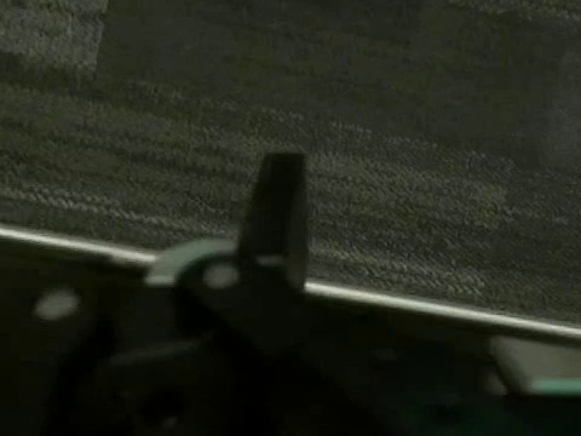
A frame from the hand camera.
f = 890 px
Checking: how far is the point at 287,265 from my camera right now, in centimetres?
12.8
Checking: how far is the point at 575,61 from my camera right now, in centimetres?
117.0
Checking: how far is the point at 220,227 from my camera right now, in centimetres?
120.7
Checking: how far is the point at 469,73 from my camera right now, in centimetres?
117.5
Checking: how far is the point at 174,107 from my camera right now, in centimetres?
118.7
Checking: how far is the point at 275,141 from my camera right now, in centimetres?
119.1
